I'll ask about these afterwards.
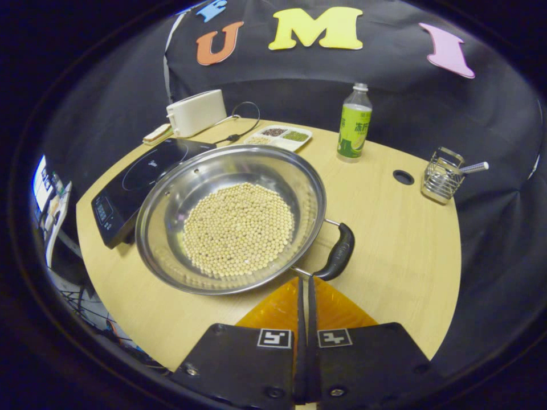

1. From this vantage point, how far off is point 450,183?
22.6 cm
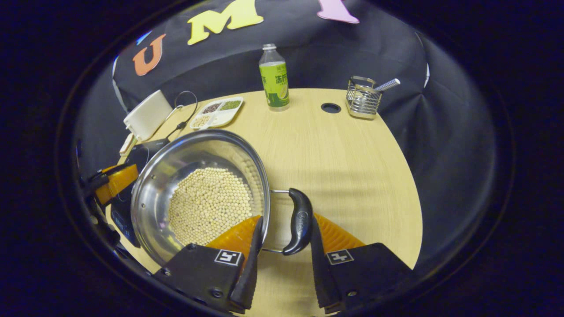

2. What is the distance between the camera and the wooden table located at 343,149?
26.5 cm
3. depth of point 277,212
20.5 cm
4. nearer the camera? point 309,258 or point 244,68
point 309,258
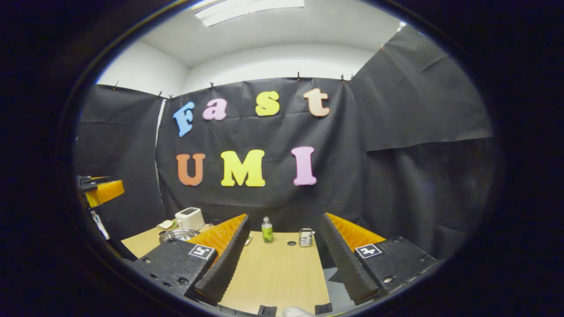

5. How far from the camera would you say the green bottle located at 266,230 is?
70.9 cm
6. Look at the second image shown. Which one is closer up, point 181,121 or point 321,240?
point 321,240
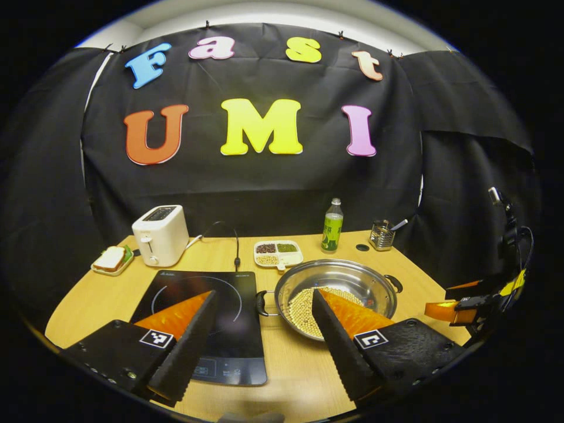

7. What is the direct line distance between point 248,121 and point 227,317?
74.9 cm
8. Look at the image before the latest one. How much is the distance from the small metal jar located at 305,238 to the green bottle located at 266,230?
22.4 cm
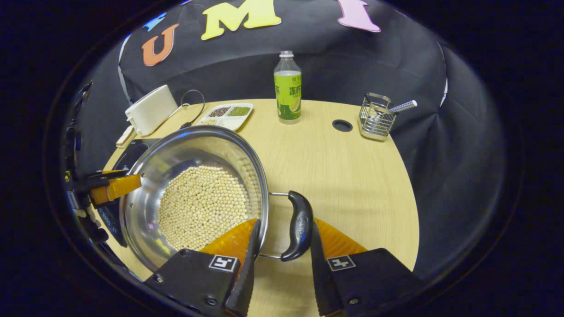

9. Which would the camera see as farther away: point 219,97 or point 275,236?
point 219,97
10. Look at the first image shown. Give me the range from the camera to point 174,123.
51.7 cm
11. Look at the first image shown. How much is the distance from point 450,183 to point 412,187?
9.8 cm
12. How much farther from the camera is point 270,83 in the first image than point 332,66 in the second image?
16.0 cm
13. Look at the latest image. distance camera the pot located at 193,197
20.9 cm
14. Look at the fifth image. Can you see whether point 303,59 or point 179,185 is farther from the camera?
point 303,59
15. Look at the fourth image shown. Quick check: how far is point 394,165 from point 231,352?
102.2 cm
